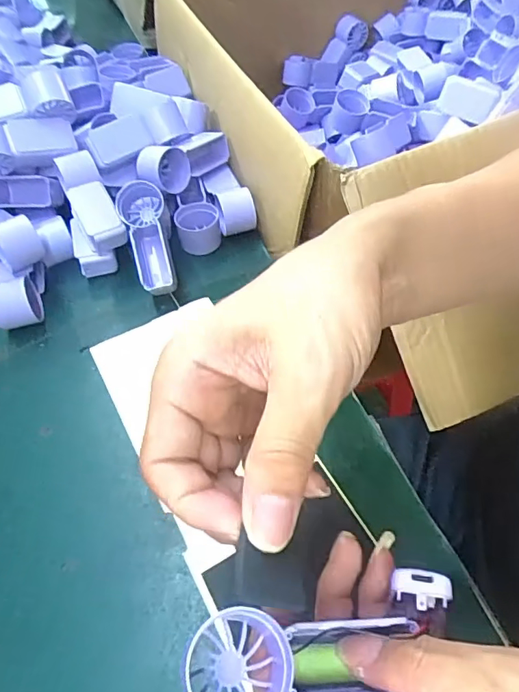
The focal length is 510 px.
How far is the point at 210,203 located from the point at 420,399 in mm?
257

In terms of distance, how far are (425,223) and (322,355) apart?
10.1 centimetres

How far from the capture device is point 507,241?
0.272 meters

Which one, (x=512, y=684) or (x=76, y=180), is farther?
(x=76, y=180)

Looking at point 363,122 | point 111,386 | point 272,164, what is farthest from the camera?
point 363,122

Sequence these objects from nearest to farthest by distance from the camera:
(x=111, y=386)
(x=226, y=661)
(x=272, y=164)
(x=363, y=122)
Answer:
1. (x=226, y=661)
2. (x=111, y=386)
3. (x=272, y=164)
4. (x=363, y=122)

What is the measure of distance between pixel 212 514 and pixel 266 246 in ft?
1.128

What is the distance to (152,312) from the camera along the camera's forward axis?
436mm

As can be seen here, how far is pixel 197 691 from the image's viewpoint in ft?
0.665

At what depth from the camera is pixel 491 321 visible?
1.234ft

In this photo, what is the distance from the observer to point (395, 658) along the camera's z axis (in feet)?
0.626

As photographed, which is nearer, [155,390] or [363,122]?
[155,390]

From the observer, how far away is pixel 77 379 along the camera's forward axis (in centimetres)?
40.0

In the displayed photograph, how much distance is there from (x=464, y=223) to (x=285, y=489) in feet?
0.540

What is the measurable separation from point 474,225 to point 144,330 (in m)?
0.263

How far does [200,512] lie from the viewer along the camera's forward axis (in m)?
0.183

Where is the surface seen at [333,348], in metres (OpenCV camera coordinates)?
(0.026, 0.001, 0.176)

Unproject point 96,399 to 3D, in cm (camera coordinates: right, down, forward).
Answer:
(-12.4, 4.0, 38.8)

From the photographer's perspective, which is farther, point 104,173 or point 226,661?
point 104,173

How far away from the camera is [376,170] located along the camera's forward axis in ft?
1.183

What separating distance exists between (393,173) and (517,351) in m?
0.164

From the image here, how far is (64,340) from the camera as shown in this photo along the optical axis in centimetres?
42.5

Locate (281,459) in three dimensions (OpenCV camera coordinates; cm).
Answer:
(0.7, 3.9, 17.5)
